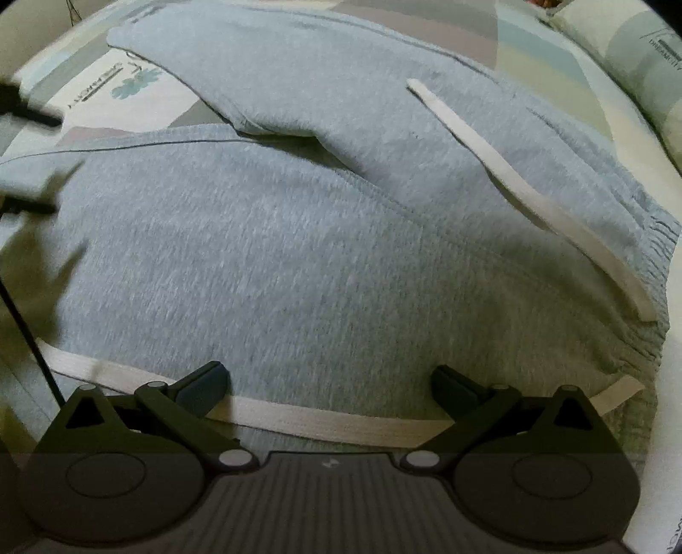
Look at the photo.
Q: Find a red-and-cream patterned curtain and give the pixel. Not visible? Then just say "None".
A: None
Q: What's the straight distance from the white drawstring at pixel [320, 420] over to the point at [97, 158]? Not visible? Then just say "None".
A: about 10.5 inches
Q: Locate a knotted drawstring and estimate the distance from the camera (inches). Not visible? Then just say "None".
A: None
Q: Now determine: the point at [610, 251] or the bed at pixel [554, 85], which is farther from the camera? Not visible? Then just say "None".
A: the bed at pixel [554, 85]
